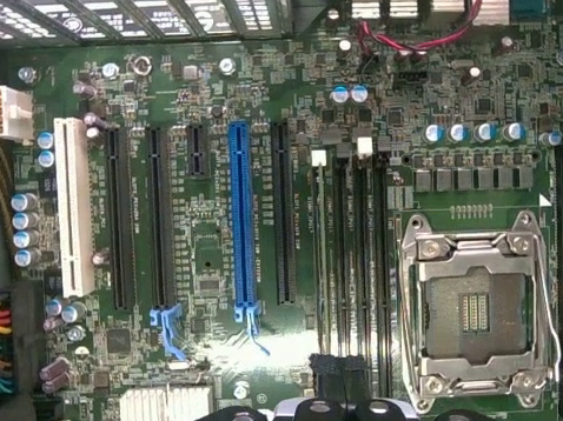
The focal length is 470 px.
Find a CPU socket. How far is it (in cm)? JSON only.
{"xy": [477, 328], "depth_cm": 23.9}
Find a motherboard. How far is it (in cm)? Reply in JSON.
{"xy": [258, 207], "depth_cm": 23.7}
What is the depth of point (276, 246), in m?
0.233
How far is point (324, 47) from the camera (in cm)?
23.6
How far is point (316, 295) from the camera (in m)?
0.238
